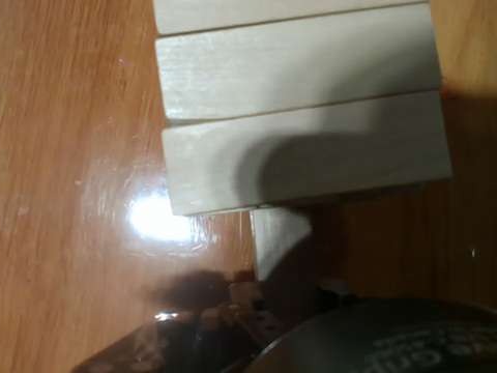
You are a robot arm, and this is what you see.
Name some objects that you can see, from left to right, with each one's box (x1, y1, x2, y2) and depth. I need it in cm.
- light wooden block: [156, 3, 441, 125]; 12.7 cm
- light wooden block: [163, 91, 451, 214]; 12.7 cm

